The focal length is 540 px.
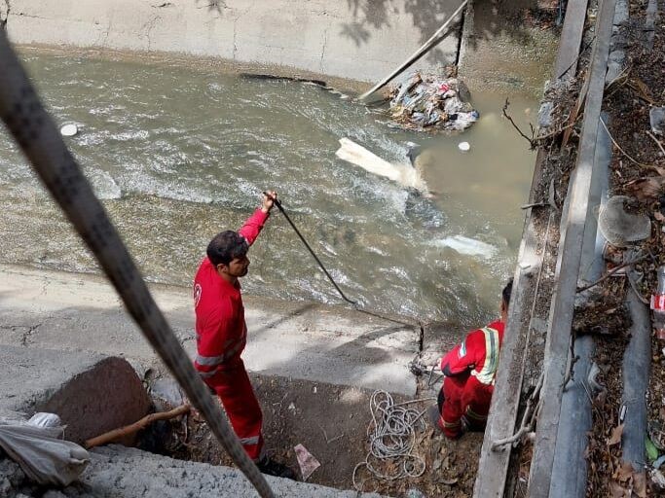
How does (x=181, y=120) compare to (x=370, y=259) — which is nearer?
(x=370, y=259)

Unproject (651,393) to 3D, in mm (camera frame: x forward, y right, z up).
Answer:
(3114, 1866, -845)

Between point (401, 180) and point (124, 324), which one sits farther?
point (401, 180)

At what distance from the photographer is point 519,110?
337 inches

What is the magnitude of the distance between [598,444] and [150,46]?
30.9ft

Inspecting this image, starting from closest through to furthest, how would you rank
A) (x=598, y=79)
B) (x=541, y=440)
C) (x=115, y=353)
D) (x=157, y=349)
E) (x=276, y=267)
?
(x=157, y=349), (x=541, y=440), (x=598, y=79), (x=115, y=353), (x=276, y=267)

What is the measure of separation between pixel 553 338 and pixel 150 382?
314 centimetres

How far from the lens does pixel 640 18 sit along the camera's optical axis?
222 inches

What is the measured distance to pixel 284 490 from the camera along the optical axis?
116 inches

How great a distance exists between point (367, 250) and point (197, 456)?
343cm

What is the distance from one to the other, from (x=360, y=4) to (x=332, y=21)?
0.54 meters

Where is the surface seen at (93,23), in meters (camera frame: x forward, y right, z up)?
(9.65, -4.23, 4.00)

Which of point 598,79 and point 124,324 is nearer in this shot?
point 598,79

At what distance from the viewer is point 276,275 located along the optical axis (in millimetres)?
6394

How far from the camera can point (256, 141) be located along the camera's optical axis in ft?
26.7

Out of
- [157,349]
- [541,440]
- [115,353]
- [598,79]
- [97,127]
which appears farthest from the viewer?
[97,127]

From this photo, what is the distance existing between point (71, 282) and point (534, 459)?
521 cm

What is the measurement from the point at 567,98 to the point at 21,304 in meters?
5.50

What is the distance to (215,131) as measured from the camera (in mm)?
8335

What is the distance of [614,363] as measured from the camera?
10.5ft

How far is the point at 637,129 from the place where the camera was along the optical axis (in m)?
4.57

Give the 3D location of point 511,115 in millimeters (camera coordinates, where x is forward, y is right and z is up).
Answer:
(8546, 2859, 2136)

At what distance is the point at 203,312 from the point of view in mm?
3478
